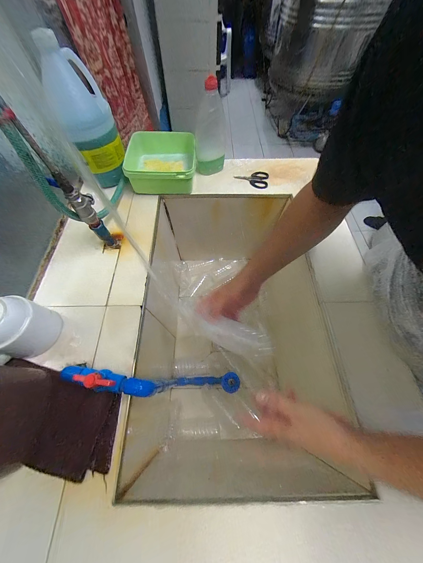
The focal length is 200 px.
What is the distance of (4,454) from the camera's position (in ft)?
0.942

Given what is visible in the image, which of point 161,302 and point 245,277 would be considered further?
point 161,302

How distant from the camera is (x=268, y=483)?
1.095 feet

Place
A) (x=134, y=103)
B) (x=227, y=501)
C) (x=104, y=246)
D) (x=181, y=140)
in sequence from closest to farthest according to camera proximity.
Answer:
(x=227, y=501)
(x=104, y=246)
(x=181, y=140)
(x=134, y=103)

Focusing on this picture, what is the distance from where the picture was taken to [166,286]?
815mm

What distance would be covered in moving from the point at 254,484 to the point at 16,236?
0.671 m

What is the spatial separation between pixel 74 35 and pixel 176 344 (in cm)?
99.0

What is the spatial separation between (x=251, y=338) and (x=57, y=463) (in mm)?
370

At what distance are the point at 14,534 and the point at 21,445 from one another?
118 millimetres

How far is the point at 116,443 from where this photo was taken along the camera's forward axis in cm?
32.2

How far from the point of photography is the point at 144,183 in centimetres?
55.4

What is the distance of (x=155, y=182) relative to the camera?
0.554 meters

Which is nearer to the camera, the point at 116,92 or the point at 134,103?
the point at 116,92

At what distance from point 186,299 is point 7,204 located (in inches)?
23.05

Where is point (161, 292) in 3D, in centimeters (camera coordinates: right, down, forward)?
(-20.0, 4.6, 79.7)

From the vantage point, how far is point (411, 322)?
28.7 centimetres

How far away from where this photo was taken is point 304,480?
339mm

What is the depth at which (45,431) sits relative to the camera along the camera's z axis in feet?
1.057

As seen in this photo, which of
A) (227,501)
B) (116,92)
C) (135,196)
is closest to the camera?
(227,501)

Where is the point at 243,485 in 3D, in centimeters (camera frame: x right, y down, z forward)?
(5.3, 34.1, 33.3)

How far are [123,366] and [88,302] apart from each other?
184mm

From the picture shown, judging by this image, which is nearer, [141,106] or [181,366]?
[181,366]

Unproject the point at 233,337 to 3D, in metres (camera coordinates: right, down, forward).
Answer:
(0.045, 0.112, 0.401)
